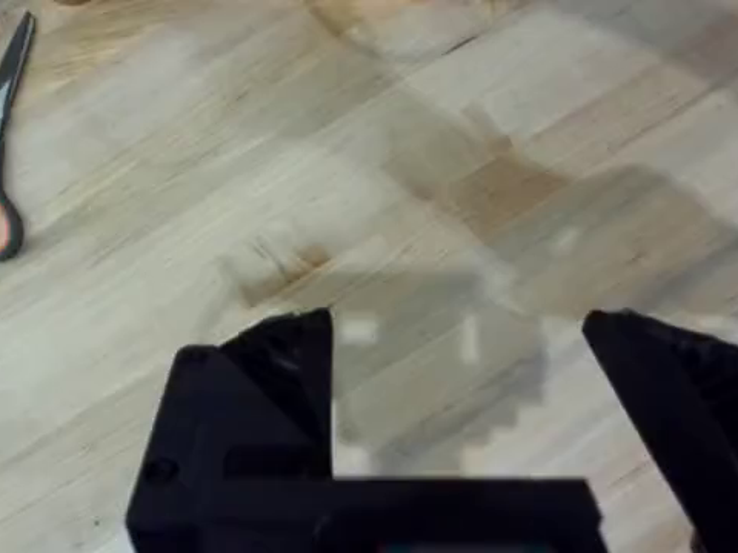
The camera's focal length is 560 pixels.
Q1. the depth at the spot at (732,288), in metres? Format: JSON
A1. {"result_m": 0.436}

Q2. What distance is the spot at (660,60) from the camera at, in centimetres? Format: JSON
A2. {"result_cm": 45.0}

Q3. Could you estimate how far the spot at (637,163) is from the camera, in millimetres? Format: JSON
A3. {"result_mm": 441}

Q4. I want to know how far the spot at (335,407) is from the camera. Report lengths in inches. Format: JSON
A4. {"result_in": 16.3}

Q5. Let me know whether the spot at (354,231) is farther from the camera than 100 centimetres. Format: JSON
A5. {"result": false}

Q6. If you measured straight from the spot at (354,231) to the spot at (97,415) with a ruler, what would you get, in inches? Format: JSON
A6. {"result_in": 9.3}

